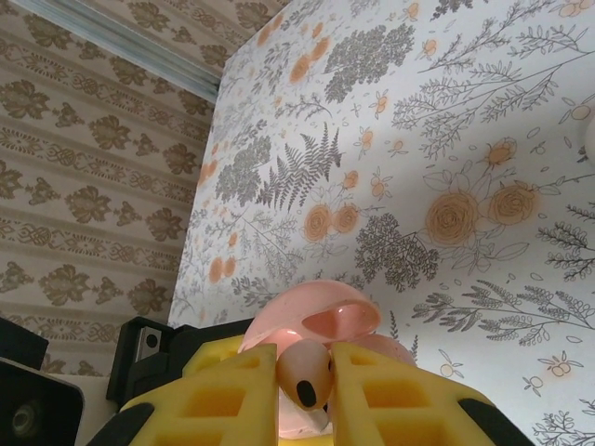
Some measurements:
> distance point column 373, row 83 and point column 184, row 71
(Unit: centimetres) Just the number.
53.6
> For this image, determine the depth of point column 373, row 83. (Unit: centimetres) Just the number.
36.8
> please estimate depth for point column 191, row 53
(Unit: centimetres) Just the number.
73.3
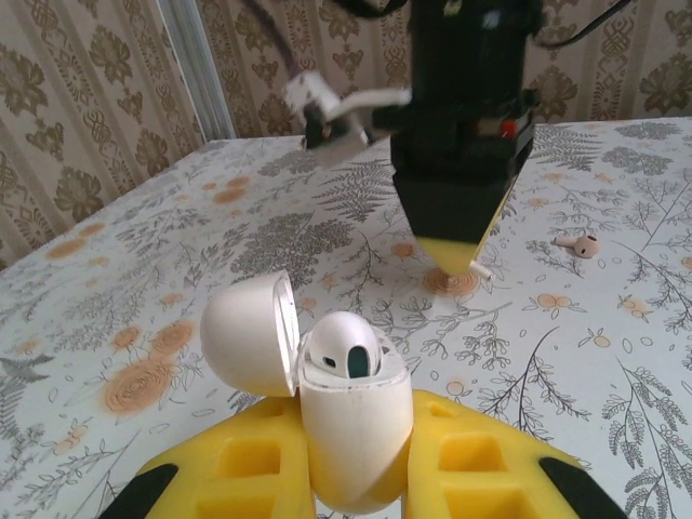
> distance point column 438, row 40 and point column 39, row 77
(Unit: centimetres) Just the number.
49.6
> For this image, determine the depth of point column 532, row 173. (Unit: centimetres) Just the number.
42.9
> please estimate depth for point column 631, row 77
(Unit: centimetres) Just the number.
53.4
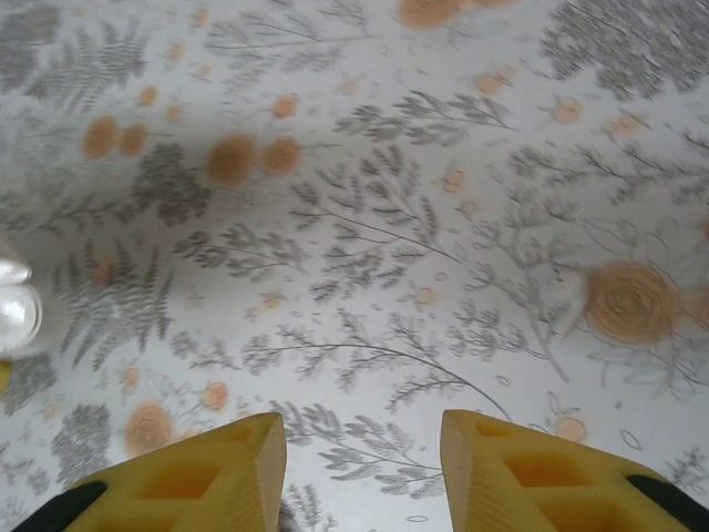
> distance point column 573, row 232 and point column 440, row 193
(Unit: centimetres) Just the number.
7.3
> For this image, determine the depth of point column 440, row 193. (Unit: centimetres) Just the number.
24.7
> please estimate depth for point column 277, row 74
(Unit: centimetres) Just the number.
31.2
